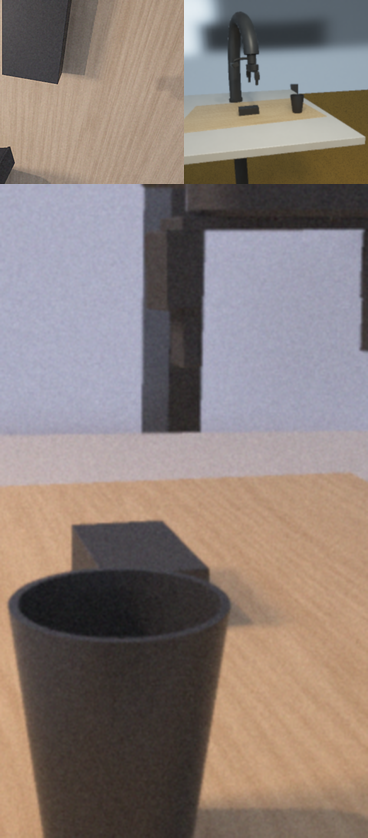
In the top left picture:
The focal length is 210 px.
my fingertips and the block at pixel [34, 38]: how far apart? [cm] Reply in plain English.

The straight-line distance between the gripper tips and the block at pixel [34, 38] is 13.0 centimeters.

